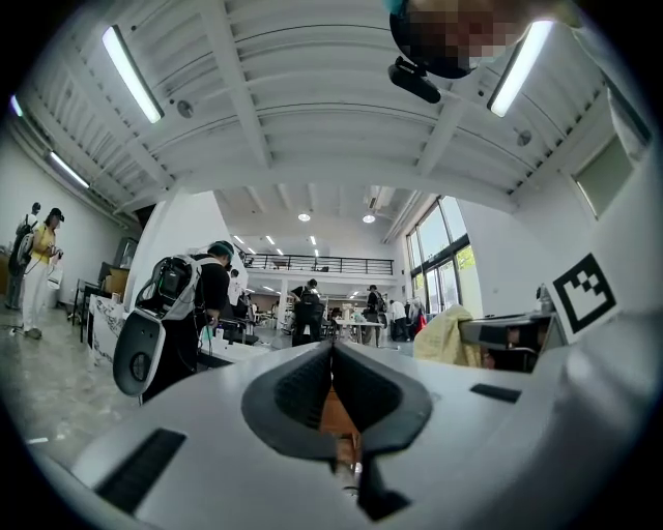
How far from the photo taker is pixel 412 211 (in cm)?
525.3

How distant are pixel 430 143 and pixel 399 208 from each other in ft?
15.766

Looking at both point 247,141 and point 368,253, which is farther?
point 368,253

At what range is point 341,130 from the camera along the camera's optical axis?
1368 mm

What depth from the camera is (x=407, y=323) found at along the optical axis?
494.4cm

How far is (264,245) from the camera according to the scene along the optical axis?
6982 mm

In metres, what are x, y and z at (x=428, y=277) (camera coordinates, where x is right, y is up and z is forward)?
(3.445, -0.480, 4.905)

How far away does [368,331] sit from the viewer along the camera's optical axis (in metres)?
4.136

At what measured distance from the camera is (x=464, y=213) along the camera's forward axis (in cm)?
288.0

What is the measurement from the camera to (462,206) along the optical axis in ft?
9.568

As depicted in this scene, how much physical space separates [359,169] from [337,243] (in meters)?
5.046

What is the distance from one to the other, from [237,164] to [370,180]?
69.63 inches

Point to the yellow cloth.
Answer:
[448, 337]

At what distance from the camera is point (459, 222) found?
3400 millimetres

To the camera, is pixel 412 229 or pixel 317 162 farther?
pixel 412 229

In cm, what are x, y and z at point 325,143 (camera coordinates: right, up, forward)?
(-4.0, 138.1, 152.2)

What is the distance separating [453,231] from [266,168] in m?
4.697
